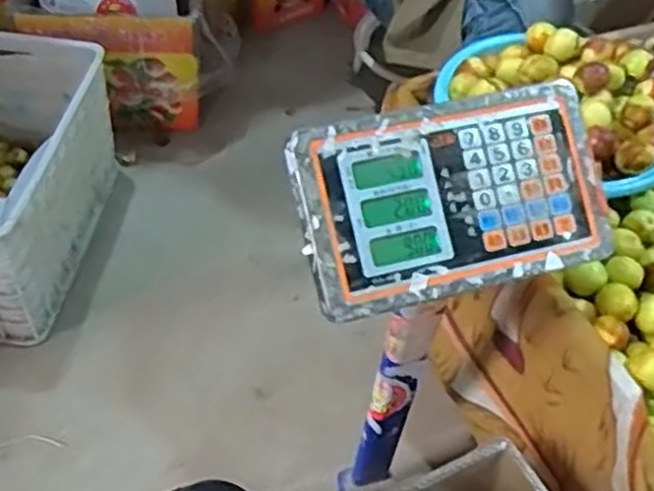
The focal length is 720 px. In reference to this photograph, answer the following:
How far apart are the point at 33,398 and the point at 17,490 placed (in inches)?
5.77

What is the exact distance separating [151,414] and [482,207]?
0.702m

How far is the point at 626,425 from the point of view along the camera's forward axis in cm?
68.8

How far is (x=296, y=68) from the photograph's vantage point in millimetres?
1689

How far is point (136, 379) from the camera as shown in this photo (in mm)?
1134

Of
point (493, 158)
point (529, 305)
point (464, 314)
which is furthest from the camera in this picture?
point (464, 314)

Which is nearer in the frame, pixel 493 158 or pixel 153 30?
pixel 493 158

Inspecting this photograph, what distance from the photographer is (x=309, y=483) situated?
1059mm

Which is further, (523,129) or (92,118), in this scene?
(92,118)

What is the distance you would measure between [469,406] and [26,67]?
0.985 metres

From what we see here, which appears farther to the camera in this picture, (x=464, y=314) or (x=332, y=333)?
(x=332, y=333)

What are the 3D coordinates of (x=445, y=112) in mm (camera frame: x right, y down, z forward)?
(91, -105, 586)

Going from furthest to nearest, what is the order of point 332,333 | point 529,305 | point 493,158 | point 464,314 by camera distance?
1. point 332,333
2. point 464,314
3. point 529,305
4. point 493,158

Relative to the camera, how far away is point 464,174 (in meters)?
0.587

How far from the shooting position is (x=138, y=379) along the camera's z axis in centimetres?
113.4

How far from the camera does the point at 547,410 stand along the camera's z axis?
78.7cm

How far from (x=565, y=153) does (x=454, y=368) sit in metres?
0.358

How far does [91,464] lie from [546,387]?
2.146ft

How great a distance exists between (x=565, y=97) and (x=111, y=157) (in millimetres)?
1002

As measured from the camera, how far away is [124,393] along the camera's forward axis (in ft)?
3.650

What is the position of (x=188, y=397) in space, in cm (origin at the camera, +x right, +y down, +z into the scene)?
(-22.0, 24.0, 112.2)

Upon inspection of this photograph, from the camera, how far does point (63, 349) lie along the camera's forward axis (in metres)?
1.167

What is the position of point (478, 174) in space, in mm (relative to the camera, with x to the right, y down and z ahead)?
(118, -56, 590)
